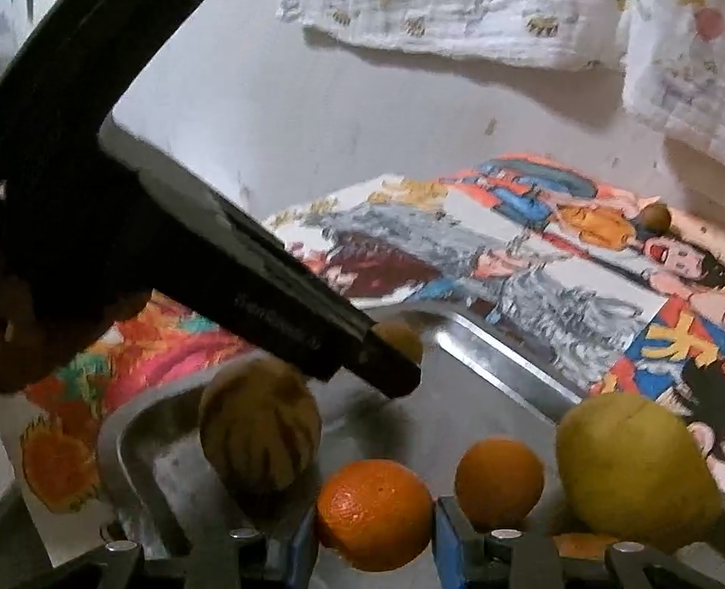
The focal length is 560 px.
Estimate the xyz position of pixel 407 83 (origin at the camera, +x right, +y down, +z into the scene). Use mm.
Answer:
(53, -264, 664)

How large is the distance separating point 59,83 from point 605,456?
20.4 cm

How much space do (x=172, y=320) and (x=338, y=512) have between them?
237mm

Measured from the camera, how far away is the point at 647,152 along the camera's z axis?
0.469 meters

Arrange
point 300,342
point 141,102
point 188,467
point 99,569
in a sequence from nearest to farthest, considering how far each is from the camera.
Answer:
point 99,569 < point 300,342 < point 188,467 < point 141,102

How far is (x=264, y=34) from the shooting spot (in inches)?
33.10

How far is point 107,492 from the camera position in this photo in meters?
0.193

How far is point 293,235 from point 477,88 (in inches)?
12.96

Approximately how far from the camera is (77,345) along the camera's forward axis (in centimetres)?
16.9

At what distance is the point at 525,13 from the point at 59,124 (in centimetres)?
47.3

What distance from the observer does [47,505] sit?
0.668 feet

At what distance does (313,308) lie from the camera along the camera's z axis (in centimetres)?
16.3

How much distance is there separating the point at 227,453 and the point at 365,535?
0.314ft

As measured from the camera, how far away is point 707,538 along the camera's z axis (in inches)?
7.32

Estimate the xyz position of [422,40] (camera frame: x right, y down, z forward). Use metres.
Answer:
(0.066, -0.295, 0.603)

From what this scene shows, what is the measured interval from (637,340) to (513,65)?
0.328m

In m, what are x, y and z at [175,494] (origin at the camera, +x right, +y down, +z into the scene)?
(-0.077, 0.079, 0.210)

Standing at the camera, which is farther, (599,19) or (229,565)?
(599,19)

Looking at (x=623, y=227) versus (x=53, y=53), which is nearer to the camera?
(x=53, y=53)

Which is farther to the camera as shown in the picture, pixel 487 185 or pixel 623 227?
pixel 487 185

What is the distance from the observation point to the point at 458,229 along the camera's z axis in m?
0.409

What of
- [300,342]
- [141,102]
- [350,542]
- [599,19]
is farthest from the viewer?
[141,102]

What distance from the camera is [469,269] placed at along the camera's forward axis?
1.204 feet
